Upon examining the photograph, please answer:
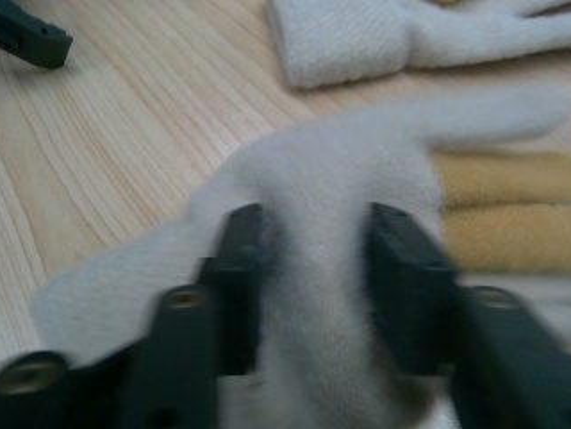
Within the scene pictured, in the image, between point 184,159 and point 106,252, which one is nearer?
point 106,252

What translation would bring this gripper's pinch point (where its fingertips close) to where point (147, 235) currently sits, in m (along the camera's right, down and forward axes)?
(-0.057, -0.001, 0.025)

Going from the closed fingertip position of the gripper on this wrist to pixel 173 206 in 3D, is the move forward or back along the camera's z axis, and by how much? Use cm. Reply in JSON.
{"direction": "forward", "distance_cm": 4.0}

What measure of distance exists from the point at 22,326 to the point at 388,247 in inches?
5.12

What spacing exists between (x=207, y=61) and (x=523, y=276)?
0.531 feet

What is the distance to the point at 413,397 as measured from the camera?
8.5 centimetres

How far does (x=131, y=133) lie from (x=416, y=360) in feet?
0.500

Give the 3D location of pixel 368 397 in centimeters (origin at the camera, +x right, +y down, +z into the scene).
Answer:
(1.8, 4.1, 8.6)

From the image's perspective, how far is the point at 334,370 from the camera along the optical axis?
8.8 centimetres

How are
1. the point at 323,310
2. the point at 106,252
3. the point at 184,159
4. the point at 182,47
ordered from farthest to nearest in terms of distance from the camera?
the point at 182,47 → the point at 184,159 → the point at 106,252 → the point at 323,310

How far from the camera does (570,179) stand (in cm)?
12.5

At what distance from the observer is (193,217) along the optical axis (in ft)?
0.437

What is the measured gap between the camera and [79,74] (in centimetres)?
19.2

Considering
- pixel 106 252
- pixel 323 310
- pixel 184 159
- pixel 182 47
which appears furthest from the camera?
pixel 182 47

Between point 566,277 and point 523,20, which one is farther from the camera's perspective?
point 523,20

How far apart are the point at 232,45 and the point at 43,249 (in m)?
0.127

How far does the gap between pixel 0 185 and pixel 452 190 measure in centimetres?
17.9

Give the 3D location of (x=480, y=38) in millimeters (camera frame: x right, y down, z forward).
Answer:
(83, -74, 164)

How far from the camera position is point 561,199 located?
0.120 m

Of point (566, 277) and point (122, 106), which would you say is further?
point (122, 106)

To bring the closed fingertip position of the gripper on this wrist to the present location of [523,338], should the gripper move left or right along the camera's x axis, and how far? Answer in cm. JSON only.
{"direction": "right", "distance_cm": 2.8}

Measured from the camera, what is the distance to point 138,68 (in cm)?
19.3

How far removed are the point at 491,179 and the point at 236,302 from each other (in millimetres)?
92

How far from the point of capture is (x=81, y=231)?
0.150m

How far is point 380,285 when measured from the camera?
86mm

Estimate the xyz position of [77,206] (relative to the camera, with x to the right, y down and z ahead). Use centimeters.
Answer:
(-8.4, -0.3, 15.6)

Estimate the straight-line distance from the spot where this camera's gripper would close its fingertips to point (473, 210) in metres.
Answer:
0.051
